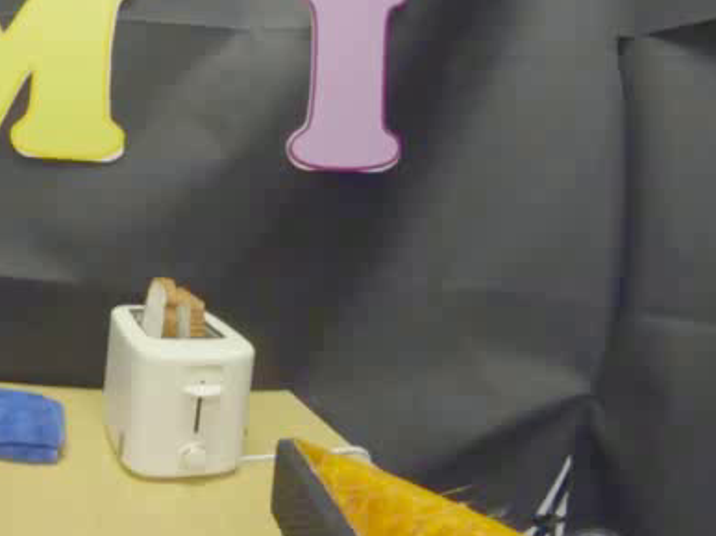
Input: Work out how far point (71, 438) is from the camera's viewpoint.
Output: 59.1 cm, roughly.
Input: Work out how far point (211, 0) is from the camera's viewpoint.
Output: 68.7 cm, roughly.
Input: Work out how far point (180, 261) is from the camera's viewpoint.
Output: 73.1 cm, roughly.
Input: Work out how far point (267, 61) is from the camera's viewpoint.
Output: 70.4 cm, roughly.
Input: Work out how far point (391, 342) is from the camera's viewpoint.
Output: 82.1 cm, roughly.
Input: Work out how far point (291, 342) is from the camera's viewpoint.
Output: 82.1 cm, roughly.
